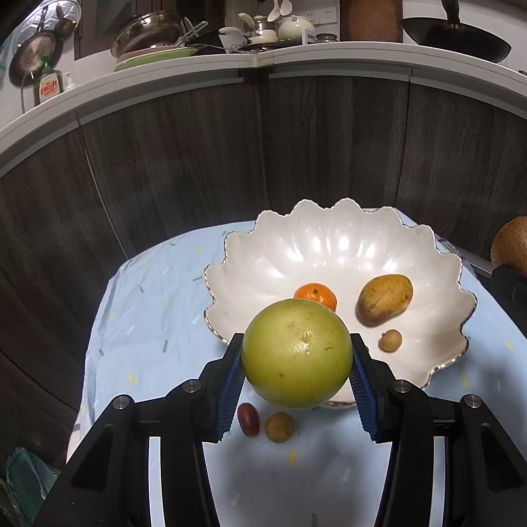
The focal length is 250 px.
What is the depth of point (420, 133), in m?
0.365
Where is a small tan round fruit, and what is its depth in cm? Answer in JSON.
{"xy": [279, 426], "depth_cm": 17.8}
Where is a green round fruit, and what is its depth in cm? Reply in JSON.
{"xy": [296, 354], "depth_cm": 8.3}
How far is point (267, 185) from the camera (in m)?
0.698
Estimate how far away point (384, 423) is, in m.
0.062
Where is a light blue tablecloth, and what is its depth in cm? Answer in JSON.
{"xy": [145, 307], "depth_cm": 29.0}
